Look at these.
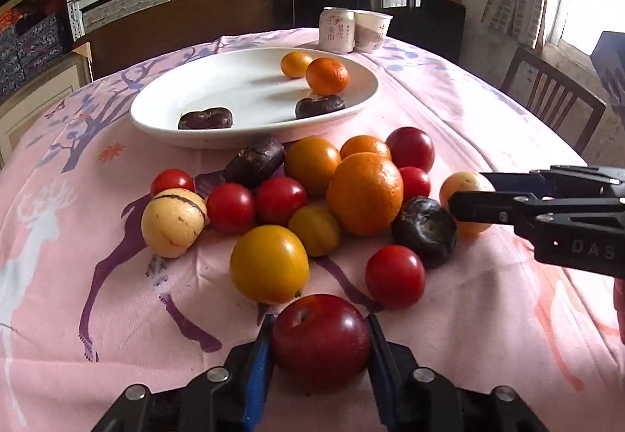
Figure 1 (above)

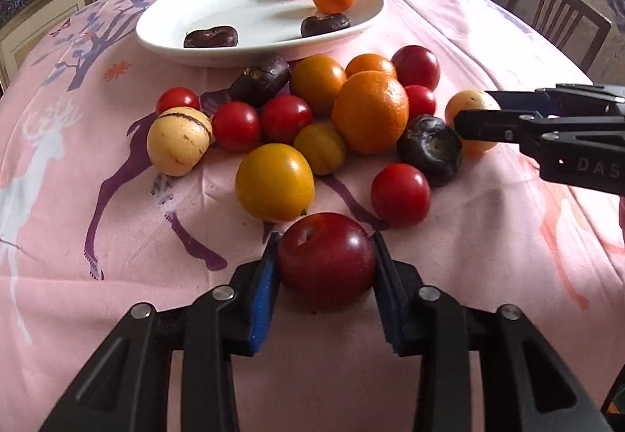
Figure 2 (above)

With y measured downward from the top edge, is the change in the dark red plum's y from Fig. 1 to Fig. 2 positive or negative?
negative
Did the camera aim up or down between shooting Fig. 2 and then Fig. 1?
up
